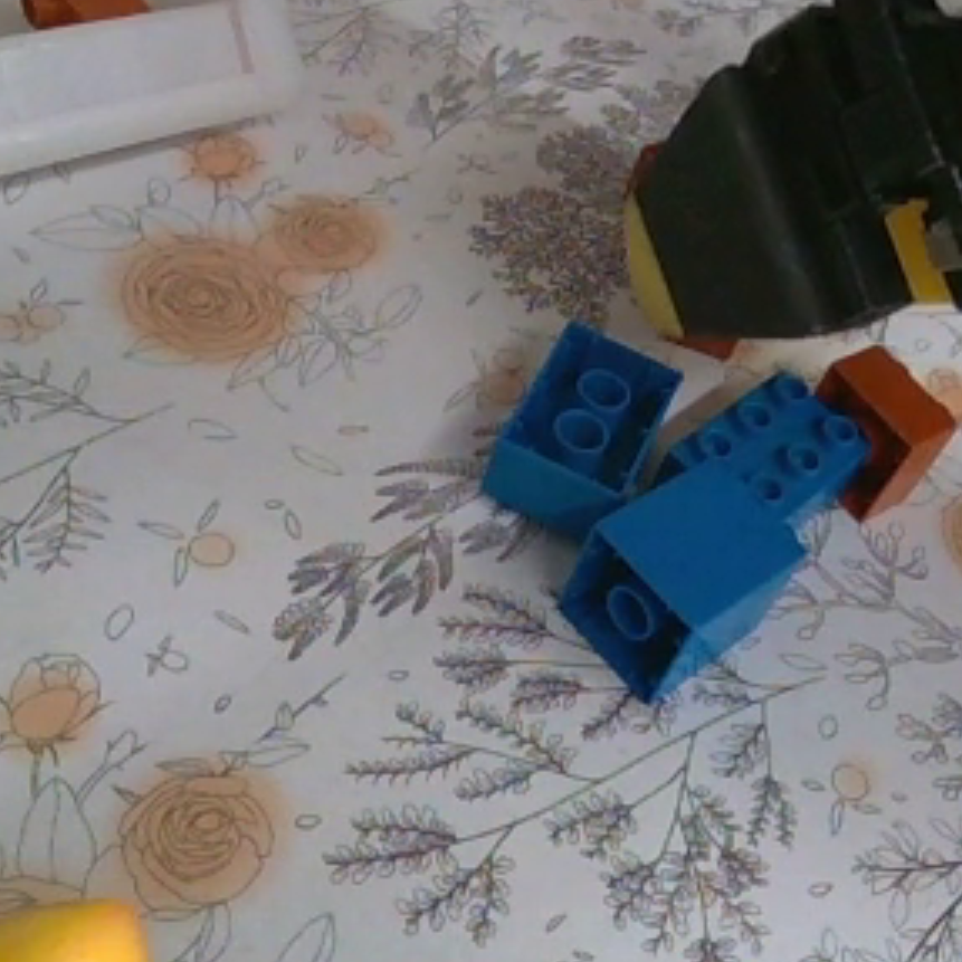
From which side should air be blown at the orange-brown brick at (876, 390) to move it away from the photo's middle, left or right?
left
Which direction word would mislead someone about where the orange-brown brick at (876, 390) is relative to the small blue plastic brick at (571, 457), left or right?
left
